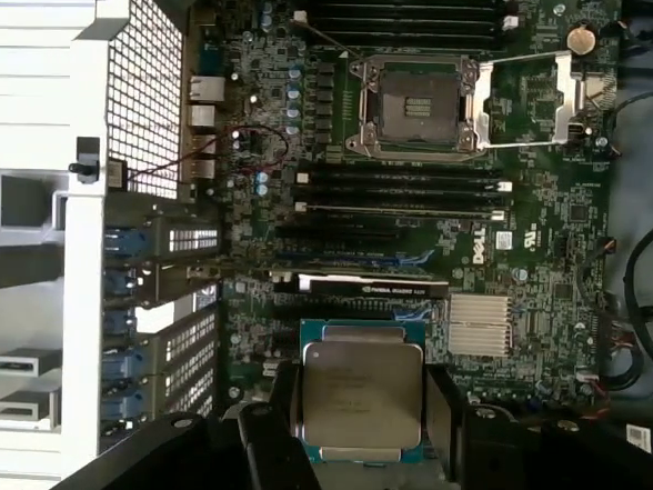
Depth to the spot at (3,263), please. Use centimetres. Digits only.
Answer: 30.6
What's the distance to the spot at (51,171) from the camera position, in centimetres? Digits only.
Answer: 36.1
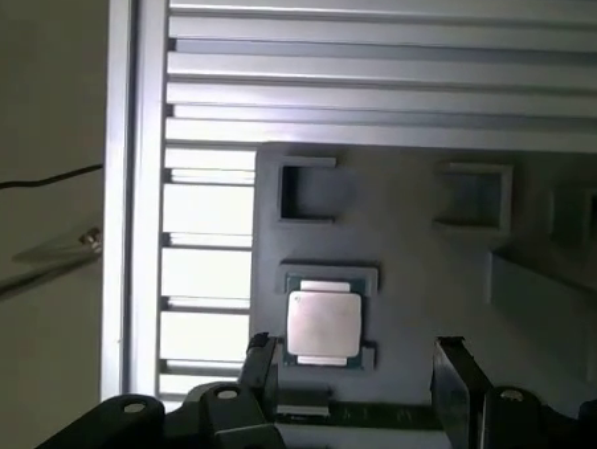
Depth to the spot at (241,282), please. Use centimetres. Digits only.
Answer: 32.7
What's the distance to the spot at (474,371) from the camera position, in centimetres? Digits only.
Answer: 13.4
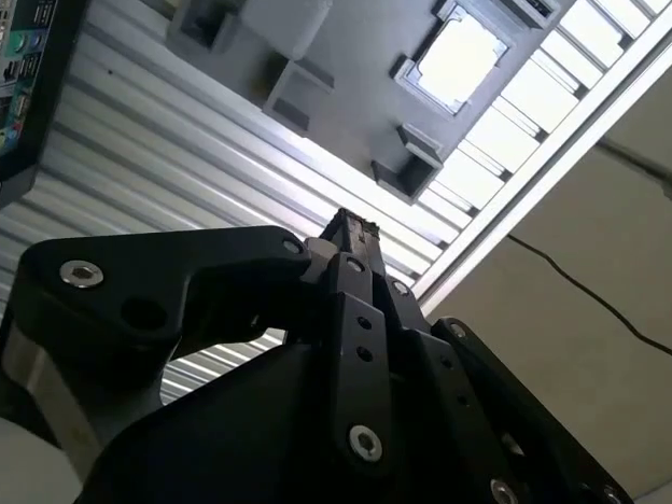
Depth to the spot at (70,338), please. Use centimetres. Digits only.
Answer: 6.5
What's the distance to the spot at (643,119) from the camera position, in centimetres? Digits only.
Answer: 114.9
